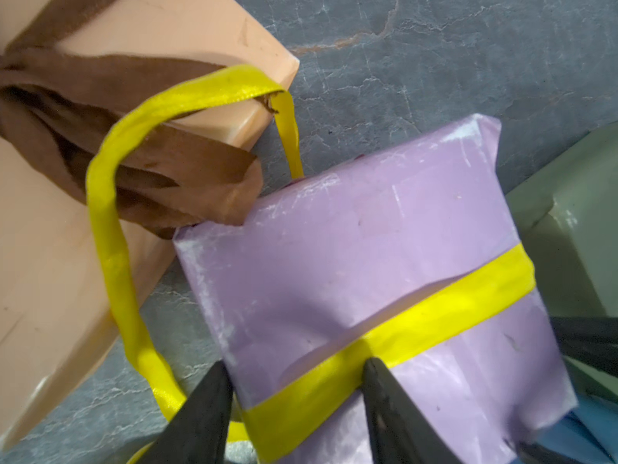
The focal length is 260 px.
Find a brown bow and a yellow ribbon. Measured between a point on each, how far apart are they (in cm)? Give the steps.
Brown bow: at (51, 98), depth ≈ 8.4 cm
Yellow ribbon: at (287, 417), depth ≈ 8.1 cm
Offset across the image ≈ 12.0 cm
Depth offset = 8.4 − 8.1 = 0.3 cm
Distance = √(offset across the image² + depth offset²) = √(12.0² + 0.3²) = 12.0 cm
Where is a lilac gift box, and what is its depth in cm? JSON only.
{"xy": [367, 234], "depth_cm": 9.3}
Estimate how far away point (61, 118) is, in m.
0.084
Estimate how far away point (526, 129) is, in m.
0.222
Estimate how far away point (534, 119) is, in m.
0.224
